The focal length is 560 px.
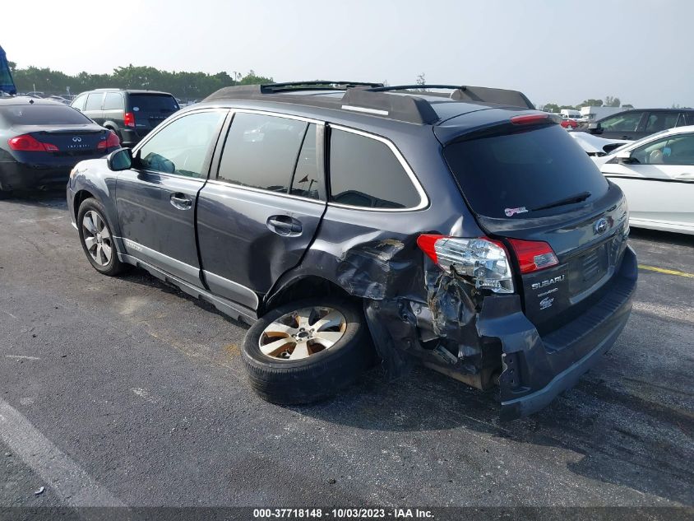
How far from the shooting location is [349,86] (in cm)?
475

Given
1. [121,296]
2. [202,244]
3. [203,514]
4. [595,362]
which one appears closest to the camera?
[203,514]

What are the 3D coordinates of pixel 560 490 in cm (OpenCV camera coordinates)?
(99, 107, 262)

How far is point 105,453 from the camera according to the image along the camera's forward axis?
290 centimetres

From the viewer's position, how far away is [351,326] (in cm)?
325

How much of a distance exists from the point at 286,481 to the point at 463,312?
1169mm

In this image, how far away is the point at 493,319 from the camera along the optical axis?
2.60 m

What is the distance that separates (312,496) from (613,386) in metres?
2.03

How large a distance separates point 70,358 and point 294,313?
1.66 metres

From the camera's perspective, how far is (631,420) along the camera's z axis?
3.13m

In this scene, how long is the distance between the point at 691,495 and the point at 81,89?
67087mm

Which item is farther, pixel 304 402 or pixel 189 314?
pixel 189 314

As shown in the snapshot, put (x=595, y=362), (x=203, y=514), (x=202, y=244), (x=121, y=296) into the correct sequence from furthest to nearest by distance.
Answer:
(x=121, y=296) → (x=202, y=244) → (x=595, y=362) → (x=203, y=514)

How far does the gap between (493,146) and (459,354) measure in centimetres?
113

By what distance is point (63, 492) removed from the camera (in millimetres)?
2622

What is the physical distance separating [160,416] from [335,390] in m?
1.01

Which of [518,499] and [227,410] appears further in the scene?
[227,410]

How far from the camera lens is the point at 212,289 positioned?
13.3ft

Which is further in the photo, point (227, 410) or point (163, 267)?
point (163, 267)

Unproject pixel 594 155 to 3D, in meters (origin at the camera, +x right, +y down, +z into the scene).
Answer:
(3.85, -1.63, 8.78)

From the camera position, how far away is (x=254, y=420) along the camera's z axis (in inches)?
125

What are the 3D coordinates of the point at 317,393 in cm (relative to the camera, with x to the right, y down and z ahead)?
(-16, 74, 317)

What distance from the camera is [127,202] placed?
15.4 feet
